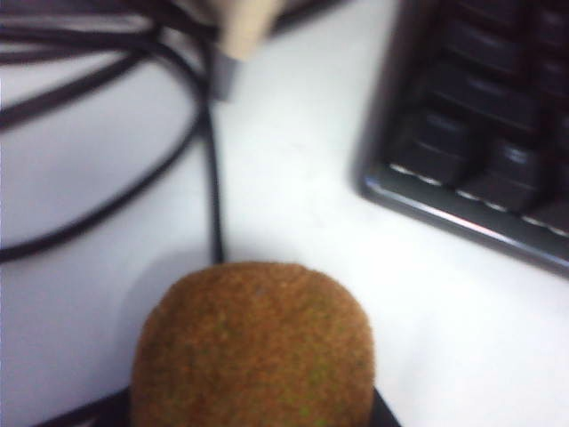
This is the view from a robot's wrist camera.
sensor-to-point at (287, 117) distance:
14.8cm.
the point at (37, 79) ↔ the point at (62, 346) distance:
8.6cm.
distance from camera to the point at (76, 285):
11.6cm.
the point at (235, 100) / the point at (550, 354) distance:
14.0cm.
foreground pick, the point at (235, 100) vs the point at (62, 346):
The point at (62, 346).
